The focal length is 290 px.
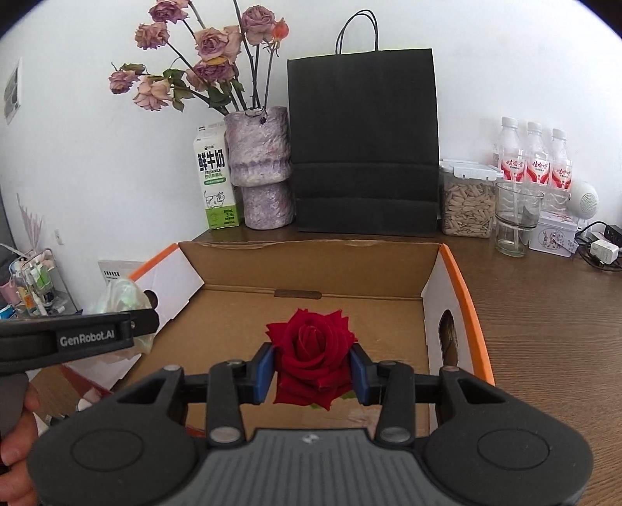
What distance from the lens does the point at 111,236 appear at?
2.988 feet

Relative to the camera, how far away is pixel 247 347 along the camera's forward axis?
280 millimetres

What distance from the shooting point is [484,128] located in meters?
0.44

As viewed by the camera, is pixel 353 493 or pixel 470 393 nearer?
pixel 353 493

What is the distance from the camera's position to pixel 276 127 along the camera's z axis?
478 mm

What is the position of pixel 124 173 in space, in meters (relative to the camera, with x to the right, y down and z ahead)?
(-0.605, -0.348, 0.743)

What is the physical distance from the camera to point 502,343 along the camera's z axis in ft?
0.79

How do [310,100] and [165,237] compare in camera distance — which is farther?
[165,237]

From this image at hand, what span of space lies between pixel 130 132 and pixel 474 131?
90.9 centimetres

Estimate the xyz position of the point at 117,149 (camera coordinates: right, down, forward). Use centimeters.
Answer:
(-62.4, -42.2, 70.5)

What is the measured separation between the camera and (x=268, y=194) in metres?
0.54

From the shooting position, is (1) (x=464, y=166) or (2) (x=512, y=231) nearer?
(2) (x=512, y=231)

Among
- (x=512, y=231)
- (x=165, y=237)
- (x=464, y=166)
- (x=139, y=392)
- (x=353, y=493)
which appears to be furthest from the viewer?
(x=165, y=237)

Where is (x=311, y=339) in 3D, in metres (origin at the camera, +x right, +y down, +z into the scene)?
(0.000, 0.027, 0.130)

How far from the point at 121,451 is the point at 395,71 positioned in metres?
0.52

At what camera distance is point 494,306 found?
0.29m

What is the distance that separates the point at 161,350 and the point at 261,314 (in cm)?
12.1

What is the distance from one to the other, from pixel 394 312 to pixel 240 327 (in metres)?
0.17

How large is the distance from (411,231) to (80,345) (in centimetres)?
48.9

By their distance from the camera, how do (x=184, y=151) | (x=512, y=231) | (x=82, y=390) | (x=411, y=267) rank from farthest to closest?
(x=184, y=151) > (x=512, y=231) > (x=411, y=267) > (x=82, y=390)

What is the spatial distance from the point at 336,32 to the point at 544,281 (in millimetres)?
580

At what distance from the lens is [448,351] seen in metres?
0.20

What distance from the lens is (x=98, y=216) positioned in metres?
0.88
